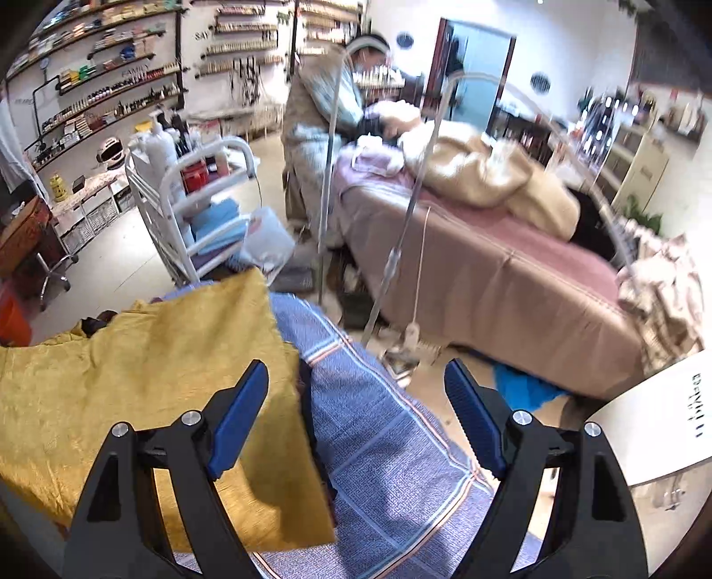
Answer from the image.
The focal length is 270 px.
Question: How far away from the viewer does pixel (414, 275) sit (cm)?
Answer: 88.6 centimeters

Question: Camera-to-pixel (284, 286) range (cm)?
Answer: 115.1 centimeters

Question: camera to pixel (152, 334) distance pls
(in cm)
Answer: 21.5 centimeters

